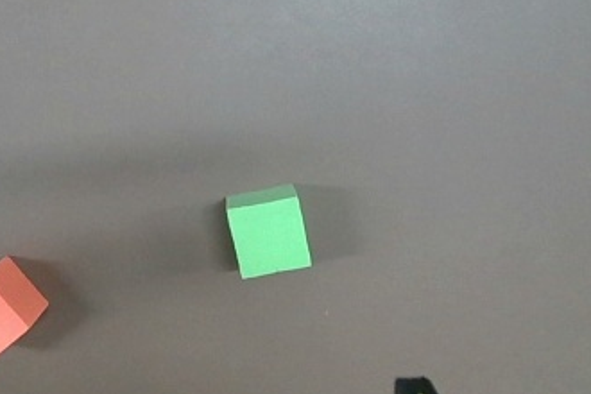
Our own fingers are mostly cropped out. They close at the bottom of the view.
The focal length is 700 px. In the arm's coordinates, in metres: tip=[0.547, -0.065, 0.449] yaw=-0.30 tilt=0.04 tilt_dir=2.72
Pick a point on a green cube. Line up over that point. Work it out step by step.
Green cube: at (267, 231)
Where the gripper would land: (244, 148)
Gap right in the picture ≈ 0.019 m
Gap up in the picture ≈ -0.062 m
Picture right, in the arm's axes = (cos(yaw), sin(yaw)) = (cos(-0.30), sin(-0.30)) = (0.955, -0.296)
Picture up, in the arm's axes = (-sin(yaw), cos(yaw)) = (0.296, 0.955)
Move = gap right × picture right + gap up × picture up = 0.019 × (0.955, -0.296) + (-0.062) × (0.296, 0.955) = (0.000, -0.065) m
Target = tip + move = (0.547, -0.065) + (0.000, -0.065) = (0.547, -0.130) m
Length of the move = √(0.000² + (-0.065)²) = 0.065 m
Lined up before the move (within 0.02 m)? 0.065 ≥ 0.02, so no
